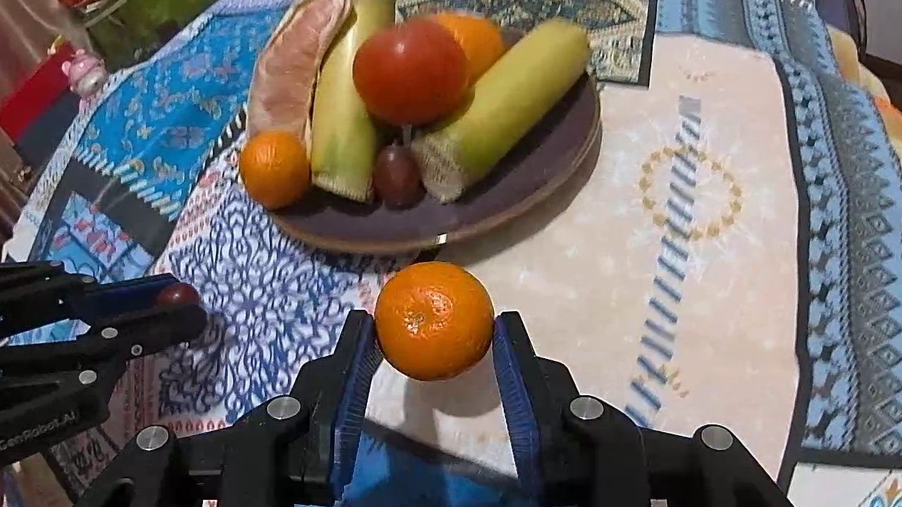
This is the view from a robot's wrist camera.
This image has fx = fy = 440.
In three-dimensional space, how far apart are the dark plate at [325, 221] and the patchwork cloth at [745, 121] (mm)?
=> 231mm.
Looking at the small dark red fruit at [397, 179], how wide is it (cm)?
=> 2cm.
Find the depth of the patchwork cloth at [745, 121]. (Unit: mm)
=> 194mm.
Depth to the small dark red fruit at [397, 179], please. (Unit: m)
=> 0.20m.
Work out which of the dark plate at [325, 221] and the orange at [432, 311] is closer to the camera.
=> The orange.
